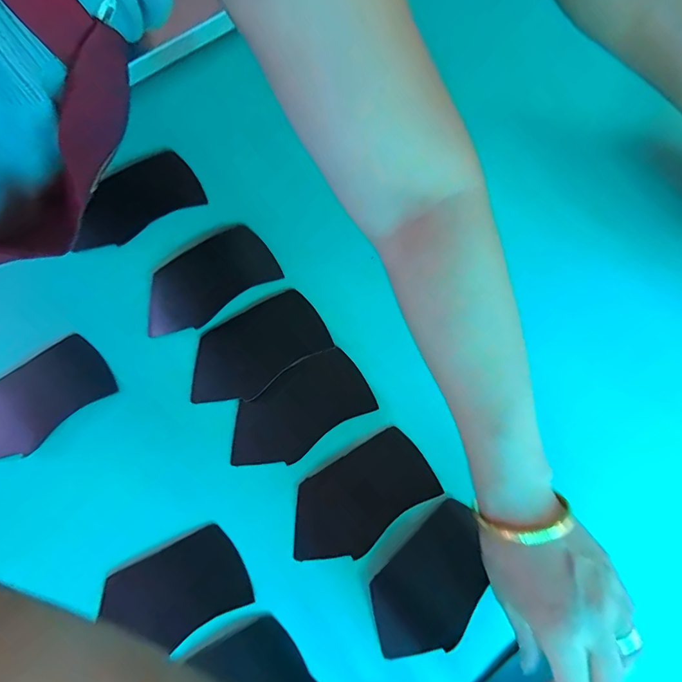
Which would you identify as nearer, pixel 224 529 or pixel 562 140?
pixel 224 529

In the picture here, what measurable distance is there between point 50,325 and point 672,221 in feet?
2.181

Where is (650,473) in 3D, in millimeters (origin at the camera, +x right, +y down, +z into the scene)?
(427, 184, 578)

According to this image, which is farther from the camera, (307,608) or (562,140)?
(562,140)

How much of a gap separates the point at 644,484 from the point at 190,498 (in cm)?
59.4

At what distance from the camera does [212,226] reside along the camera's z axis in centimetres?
42.7

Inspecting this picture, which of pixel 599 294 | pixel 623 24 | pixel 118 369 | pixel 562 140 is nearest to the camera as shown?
pixel 623 24

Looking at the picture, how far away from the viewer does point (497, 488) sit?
0.903ft

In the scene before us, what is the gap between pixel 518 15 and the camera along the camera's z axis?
0.503 metres

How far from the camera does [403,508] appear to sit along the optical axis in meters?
0.354

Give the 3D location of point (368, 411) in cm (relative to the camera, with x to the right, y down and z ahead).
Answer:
(2.5, 6.3, 37.9)

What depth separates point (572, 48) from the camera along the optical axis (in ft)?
1.542

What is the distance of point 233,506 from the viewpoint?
368 millimetres

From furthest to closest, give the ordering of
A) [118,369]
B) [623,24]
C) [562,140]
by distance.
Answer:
[562,140] > [118,369] > [623,24]

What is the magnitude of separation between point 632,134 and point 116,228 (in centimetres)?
54.6

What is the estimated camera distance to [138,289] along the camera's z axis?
0.407 m

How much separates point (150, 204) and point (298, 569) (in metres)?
0.365

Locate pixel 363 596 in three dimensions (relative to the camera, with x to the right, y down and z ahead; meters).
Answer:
(0.019, 0.211, 0.351)

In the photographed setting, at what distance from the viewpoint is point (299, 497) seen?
367 millimetres

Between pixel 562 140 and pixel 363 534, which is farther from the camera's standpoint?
pixel 562 140

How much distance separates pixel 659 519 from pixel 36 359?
767mm

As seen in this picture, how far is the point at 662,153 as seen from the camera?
447 millimetres

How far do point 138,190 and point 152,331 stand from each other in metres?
0.143
